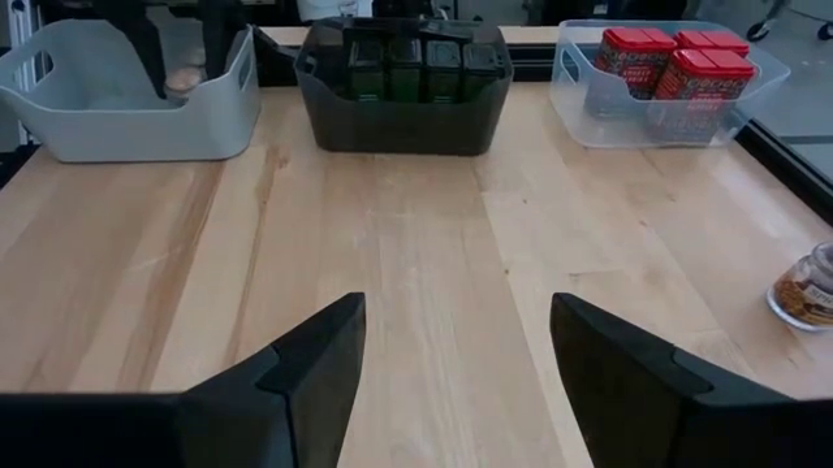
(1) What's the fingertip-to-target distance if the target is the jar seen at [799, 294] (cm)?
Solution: 30.5
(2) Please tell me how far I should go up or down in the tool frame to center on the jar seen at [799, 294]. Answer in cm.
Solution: down by 8.1
